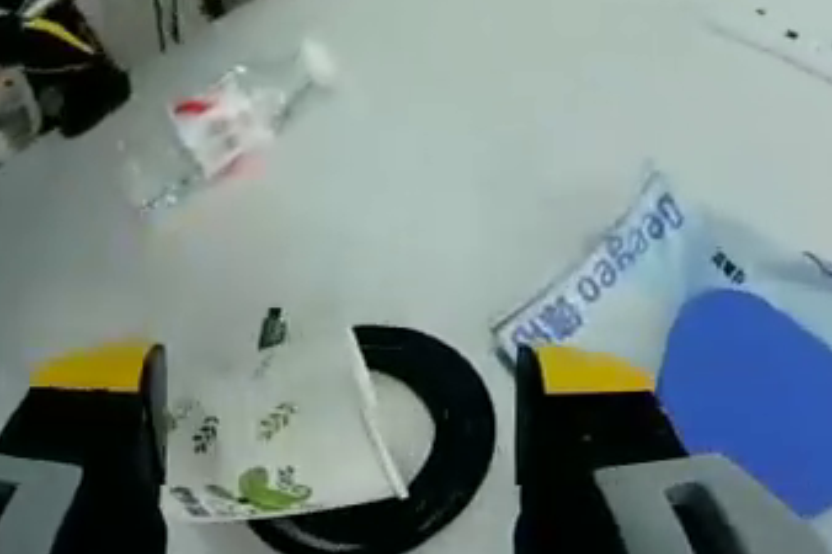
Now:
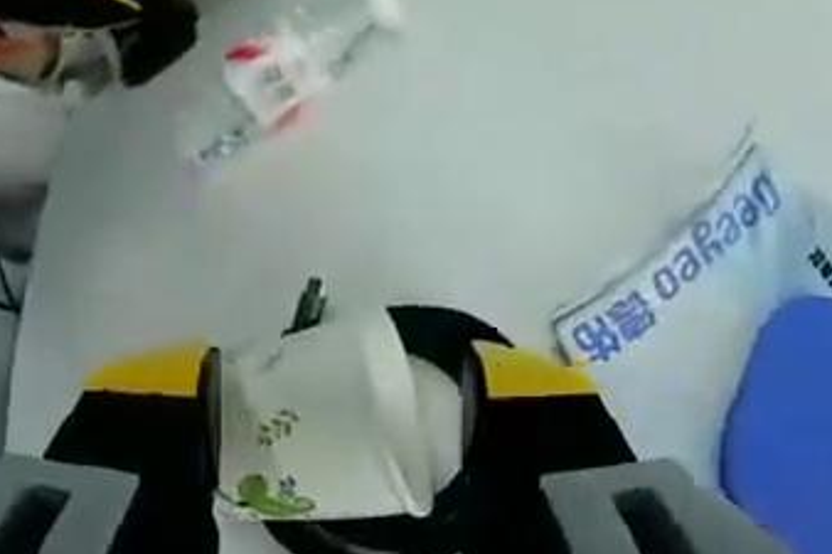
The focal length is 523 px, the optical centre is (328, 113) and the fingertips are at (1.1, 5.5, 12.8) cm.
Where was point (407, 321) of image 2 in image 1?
[368, 339]
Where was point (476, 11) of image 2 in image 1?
[405, 69]
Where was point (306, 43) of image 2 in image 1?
[250, 98]
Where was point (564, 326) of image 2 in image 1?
[504, 330]
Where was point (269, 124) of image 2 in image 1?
[213, 174]
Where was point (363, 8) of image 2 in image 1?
[301, 67]
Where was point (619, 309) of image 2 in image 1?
[549, 313]
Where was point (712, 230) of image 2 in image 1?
[624, 243]
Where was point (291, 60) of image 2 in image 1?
[237, 113]
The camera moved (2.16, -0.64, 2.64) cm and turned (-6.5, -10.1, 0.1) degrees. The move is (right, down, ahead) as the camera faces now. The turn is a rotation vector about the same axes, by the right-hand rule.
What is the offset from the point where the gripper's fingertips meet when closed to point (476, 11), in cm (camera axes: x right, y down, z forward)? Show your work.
In image 1: (405, 69)
Lens distortion: too large to triangulate
Depth: about 32.5 cm
Right of the camera: about 9.6 cm
Down from the camera: about -6.6 cm
Offset = (right, down, depth) - fingertips = (9.6, -6.6, 32.5) - (1.1, 5.5, 12.8) = (8.5, -12.1, 19.7) cm
If I closed now, would that point be between the fingertips? no
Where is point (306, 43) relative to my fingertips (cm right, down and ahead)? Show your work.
In image 1: (250, 98)
Lens distortion: small
With the camera's turn undone = (250, 98) rotated by (6.5, 10.1, -0.1) degrees = (342, 39)
Disparity in x = 342 - 306 = 36 px
Pixels from centre = 342 - 328 = 14 px
Depth = (focal length * move right - pixels from centre * move ahead) / disparity = (523 * 2.16 - 14 * 2.64) / 36 = (1129.68 - 36.96) / 36 = 1092.72 / 36 = 30.4 cm
Right of the camera = (x - centre x) * depth / focal length = (306 - 328) * 30.4 / 523 = -1.3 cm
Down from the camera = (y - centre y) * depth / focal length = (43 - 113) * 30.4 / 523 = -4.1 cm
Offset = (right, down, depth) - fingertips = (-1.3, -4.1, 30.4) - (1.1, 5.5, 12.8) = (-2.4, -9.6, 17.6) cm
If I closed now, would that point be between the fingertips? no
